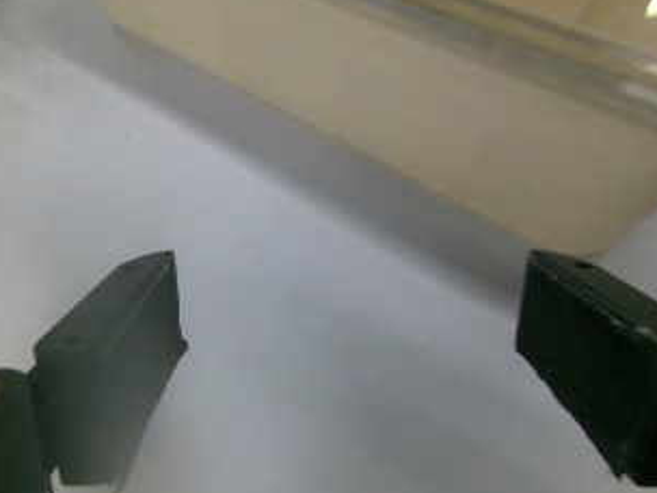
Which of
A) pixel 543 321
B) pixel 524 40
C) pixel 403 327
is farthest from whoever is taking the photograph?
pixel 403 327

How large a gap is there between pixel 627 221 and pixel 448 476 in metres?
0.098

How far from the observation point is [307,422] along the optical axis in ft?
0.499

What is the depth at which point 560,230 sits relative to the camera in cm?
16.9

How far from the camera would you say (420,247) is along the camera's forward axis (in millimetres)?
183

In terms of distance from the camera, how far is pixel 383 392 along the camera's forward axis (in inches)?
6.18

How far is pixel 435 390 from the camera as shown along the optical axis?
15.8 centimetres

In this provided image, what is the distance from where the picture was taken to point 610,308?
7.5cm

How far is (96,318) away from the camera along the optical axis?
6.9cm

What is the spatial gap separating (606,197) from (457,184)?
0.049 meters

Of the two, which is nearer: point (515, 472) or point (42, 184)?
point (515, 472)

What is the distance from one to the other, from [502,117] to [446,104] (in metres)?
0.018

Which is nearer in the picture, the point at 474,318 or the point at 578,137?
the point at 578,137

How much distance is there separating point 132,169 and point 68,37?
10.5cm

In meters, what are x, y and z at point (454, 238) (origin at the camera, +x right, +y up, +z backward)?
(0.049, 0.003, -0.185)

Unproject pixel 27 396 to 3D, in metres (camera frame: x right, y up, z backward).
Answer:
(-0.039, -0.020, -0.059)

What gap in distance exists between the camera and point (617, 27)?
220 mm

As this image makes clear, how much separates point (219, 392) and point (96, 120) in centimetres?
14.5

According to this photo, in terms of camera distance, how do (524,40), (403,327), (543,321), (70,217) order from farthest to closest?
(70,217) → (403,327) → (524,40) → (543,321)

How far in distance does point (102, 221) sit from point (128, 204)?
13mm

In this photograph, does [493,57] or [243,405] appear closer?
[493,57]

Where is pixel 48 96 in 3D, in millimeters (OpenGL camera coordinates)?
(-138, 74, -224)

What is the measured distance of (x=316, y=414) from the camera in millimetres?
153
